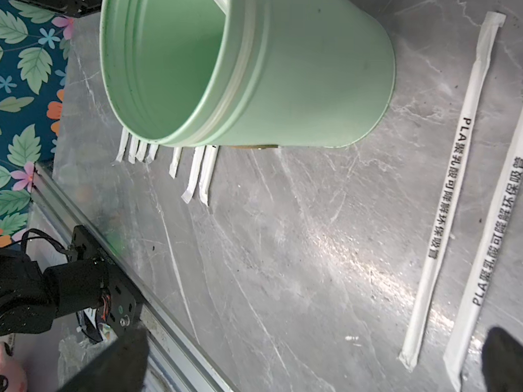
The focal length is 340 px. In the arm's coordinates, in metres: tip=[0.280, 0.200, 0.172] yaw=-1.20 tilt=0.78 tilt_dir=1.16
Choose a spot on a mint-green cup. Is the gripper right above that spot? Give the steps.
Mint-green cup: pixel (274, 74)
Spot straight below the gripper: (445, 249)
Gap right in the picture: about -0.039 m
Gap up in the picture: about 0.086 m
Picture right, in the arm's axes = (cos(yaw), sin(yaw)) = (cos(-1.20), sin(-1.20)) = (0.362, -0.932)
Picture up, in the arm's axes = (-sin(yaw), cos(yaw)) = (0.932, 0.362)
Move = gap right * picture right + gap up * picture up = -0.039 * (0.362, -0.932) + 0.086 * (0.932, 0.362) = (0.066, 0.067) m
Goal = tip + move = (0.280, 0.200) + (0.066, 0.067) = (0.346, 0.267) m
Length of the move = sqrt(0.066^2 + 0.067^2) = 0.094 m
Lined up (within 0.02 m)? 0.094 >= 0.02, so no
